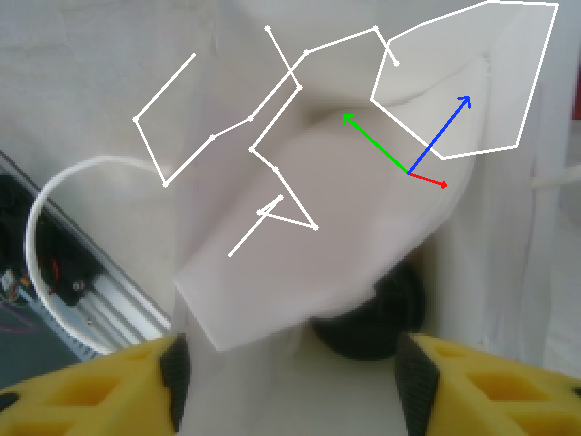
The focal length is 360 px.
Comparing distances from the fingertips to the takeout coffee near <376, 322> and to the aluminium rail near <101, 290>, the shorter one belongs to the takeout coffee.
